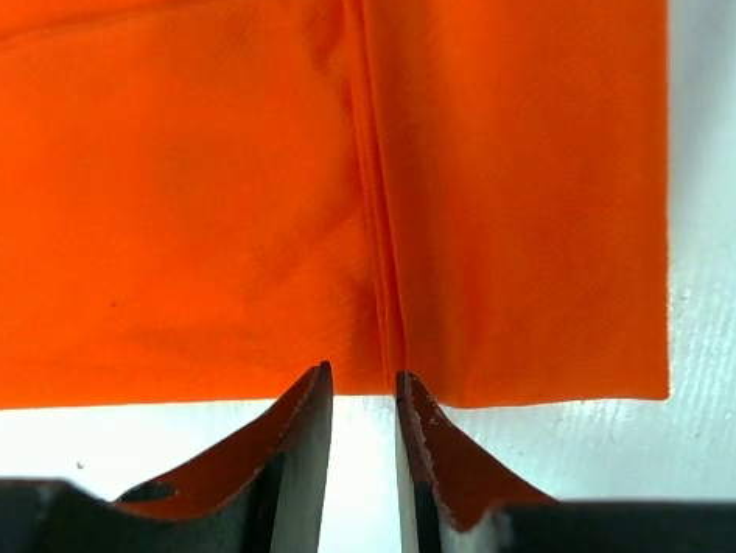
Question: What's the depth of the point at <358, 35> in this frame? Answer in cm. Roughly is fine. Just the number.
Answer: 16

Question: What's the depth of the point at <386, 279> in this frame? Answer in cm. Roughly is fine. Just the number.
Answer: 17

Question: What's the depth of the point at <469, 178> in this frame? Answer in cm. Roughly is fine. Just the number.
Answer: 16

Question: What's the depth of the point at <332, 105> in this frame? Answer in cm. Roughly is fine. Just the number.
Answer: 17

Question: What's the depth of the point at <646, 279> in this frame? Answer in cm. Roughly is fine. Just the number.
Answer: 16

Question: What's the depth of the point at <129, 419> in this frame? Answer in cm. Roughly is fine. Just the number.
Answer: 20

